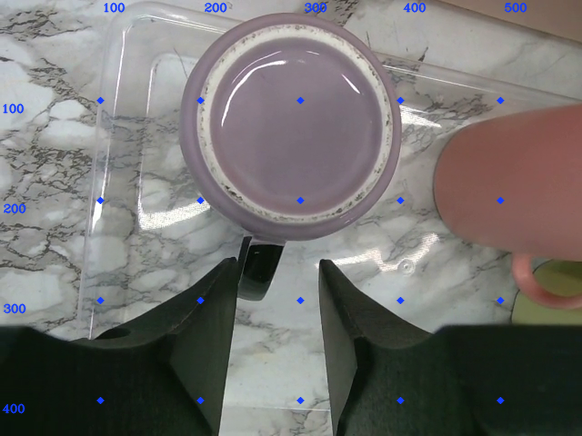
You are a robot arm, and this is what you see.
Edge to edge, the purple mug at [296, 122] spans 7cm.
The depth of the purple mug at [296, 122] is 12cm.
